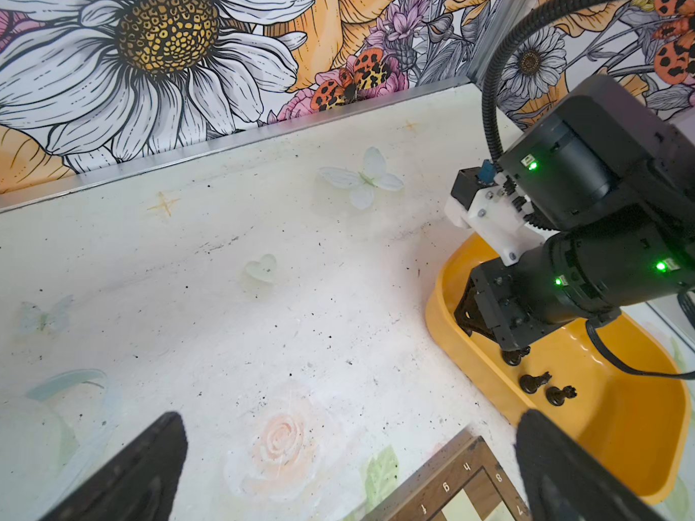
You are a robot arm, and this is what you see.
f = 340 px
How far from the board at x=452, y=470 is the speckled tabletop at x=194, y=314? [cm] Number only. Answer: 27.4
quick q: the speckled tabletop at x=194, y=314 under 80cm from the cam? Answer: yes
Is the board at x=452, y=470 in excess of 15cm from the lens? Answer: yes
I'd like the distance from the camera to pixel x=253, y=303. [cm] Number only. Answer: 36.0
